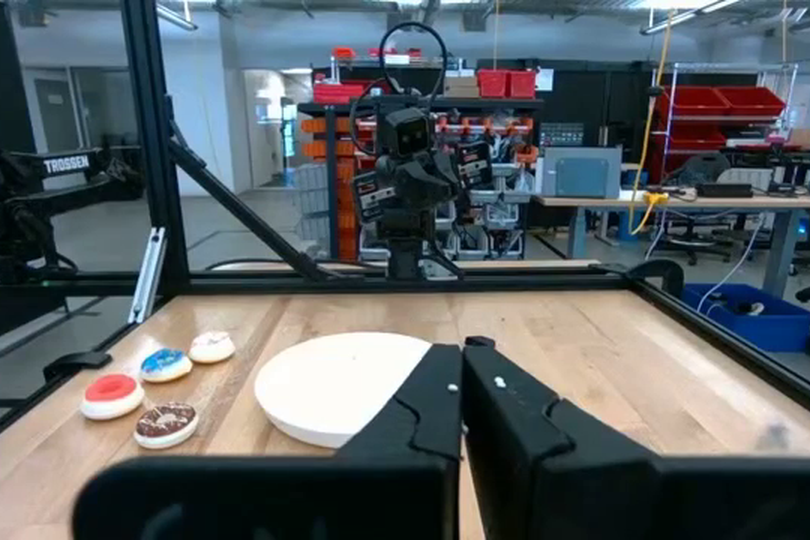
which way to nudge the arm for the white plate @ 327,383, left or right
left

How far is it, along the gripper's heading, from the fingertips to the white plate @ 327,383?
32.2 centimetres

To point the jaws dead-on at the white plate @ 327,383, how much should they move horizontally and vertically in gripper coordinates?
left 9.8 centimetres and down 22.0 centimetres

